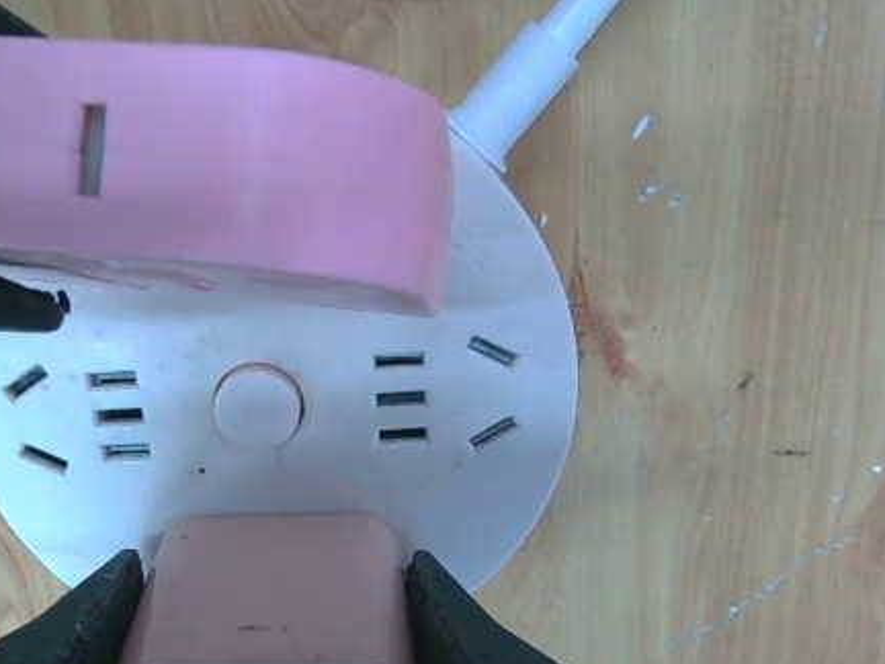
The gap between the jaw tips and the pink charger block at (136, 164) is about 9 centimetres.
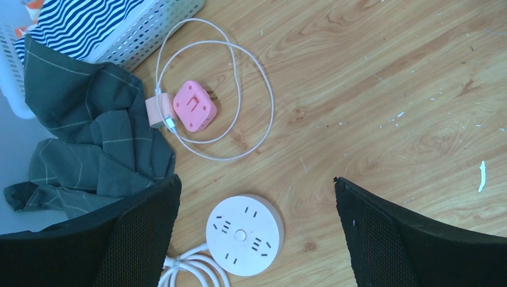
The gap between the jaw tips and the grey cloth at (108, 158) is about 28 centimetres.
